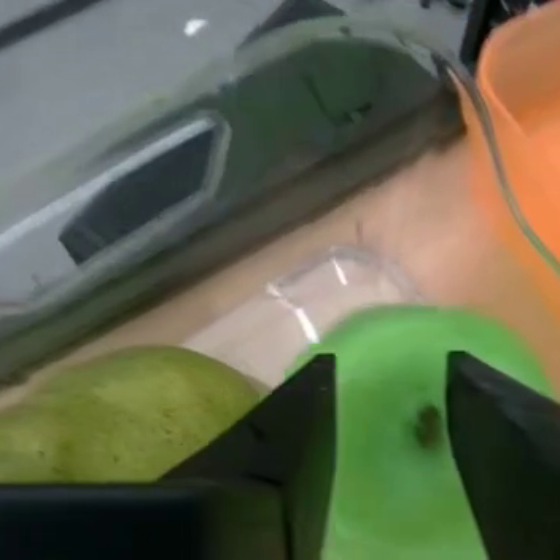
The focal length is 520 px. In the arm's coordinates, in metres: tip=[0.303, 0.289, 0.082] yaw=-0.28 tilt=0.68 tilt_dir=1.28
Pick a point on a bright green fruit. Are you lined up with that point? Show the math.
Bright green fruit: pixel (382, 346)
Going straight down, the gripper lands at: (385, 372)
Gap right in the image ~ 0.000 m
Gap up in the image ~ 0.006 m
Image right, in the arm's axes = (cos(yaw), sin(yaw)) = (cos(-0.28), sin(-0.28)) = (0.961, -0.276)
Image up, in the arm's axes = (-sin(yaw), cos(yaw)) = (0.276, 0.961)
Move = gap right * image right + gap up * image up = 0.000 * (0.961, -0.276) + 0.006 * (0.276, 0.961) = (0.002, 0.006) m
Target = tip + move = (0.303, 0.289) + (0.002, 0.006) = (0.305, 0.295) m
Length of the move = sqrt(0.002**2 + 0.006**2) = 0.006 m
Lined up (within 0.02 m)? 0.006 < 0.02, so yes
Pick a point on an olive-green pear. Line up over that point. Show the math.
Olive-green pear: pixel (99, 409)
Going straight down, the gripper lands at: (385, 372)
Gap right in the image ~ -0.068 m
Gap up in the image ~ -0.007 m
Image right, in the arm's axes = (cos(yaw), sin(yaw)) = (cos(-0.28), sin(-0.28)) = (0.961, -0.276)
Image up, in the arm's axes = (-sin(yaw), cos(yaw)) = (0.276, 0.961)
Move = gap right * image right + gap up * image up = -0.068 * (0.961, -0.276) + (-0.007) * (0.276, 0.961) = (-0.067, 0.012) m
Target = tip + move = (0.303, 0.289) + (-0.067, 0.012) = (0.236, 0.301) m
Length of the move = sqrt((-0.067)**2 + 0.012**2) = 0.068 m
Lined up to begin with (within 0.02 m)? 0.068 >= 0.02, so no
